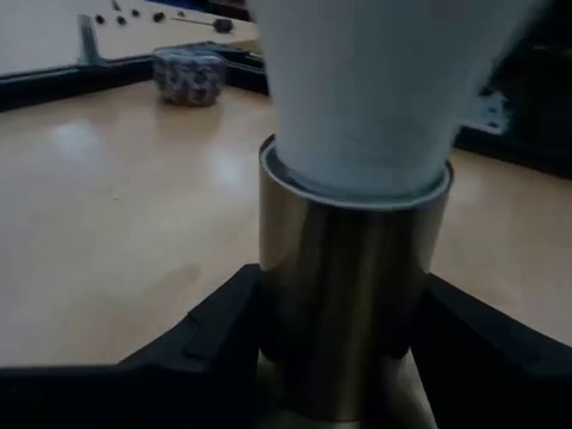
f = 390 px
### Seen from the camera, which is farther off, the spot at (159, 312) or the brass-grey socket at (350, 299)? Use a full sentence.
Of the spot at (159, 312) and the brass-grey socket at (350, 299), the one sitting further away is the spot at (159, 312).

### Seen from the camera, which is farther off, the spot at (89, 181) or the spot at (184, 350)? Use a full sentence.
Of the spot at (89, 181) and the spot at (184, 350), the one sitting further away is the spot at (89, 181).

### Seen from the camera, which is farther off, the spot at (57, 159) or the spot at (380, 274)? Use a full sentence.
Of the spot at (57, 159) and the spot at (380, 274), the one sitting further away is the spot at (57, 159).

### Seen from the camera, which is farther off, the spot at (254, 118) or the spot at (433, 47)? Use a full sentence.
Of the spot at (254, 118) and the spot at (433, 47), the one sitting further away is the spot at (254, 118).

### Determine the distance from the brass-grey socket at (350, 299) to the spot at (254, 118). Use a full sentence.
In the real scene, the brass-grey socket at (350, 299) and the spot at (254, 118) are separated by 284 mm, point to point.

